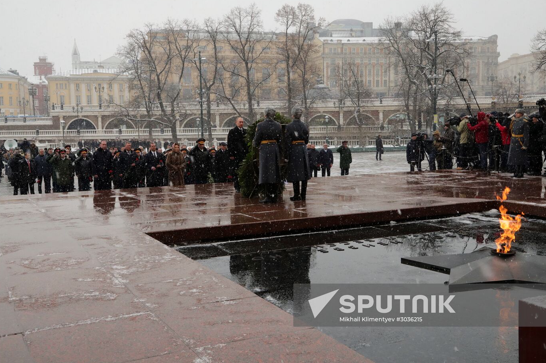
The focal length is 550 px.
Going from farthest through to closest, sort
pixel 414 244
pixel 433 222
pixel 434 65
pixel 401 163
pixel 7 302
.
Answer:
pixel 434 65 > pixel 401 163 > pixel 433 222 > pixel 414 244 > pixel 7 302

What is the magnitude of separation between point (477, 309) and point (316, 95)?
53.9m

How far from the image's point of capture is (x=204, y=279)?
14.2ft

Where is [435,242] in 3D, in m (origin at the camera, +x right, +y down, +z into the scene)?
(1.89, 0.71, 6.33)

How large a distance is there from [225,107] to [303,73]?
62.8 ft

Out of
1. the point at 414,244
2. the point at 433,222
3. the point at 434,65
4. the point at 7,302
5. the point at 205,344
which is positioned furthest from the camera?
the point at 434,65

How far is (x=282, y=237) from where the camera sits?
6838 millimetres

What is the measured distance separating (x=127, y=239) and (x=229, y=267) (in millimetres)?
1348

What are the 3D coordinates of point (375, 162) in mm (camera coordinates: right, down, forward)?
(5755, -1066, 30821)

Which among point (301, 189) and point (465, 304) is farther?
point (301, 189)

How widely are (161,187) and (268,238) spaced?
6046 mm

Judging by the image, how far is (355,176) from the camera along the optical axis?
14.1 m

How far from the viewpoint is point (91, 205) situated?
907 centimetres

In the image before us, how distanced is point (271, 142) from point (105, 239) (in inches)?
127

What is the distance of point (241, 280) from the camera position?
4819mm

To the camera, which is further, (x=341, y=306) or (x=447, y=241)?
(x=447, y=241)

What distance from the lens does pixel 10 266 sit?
192 inches

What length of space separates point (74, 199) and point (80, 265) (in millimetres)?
5665

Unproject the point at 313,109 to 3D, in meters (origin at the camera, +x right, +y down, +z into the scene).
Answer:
(4.47, -8.00, 60.51)

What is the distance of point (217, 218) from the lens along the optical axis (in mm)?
7385

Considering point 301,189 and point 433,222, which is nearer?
point 433,222

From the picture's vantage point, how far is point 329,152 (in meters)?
20.3

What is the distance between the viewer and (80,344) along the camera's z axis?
303 centimetres
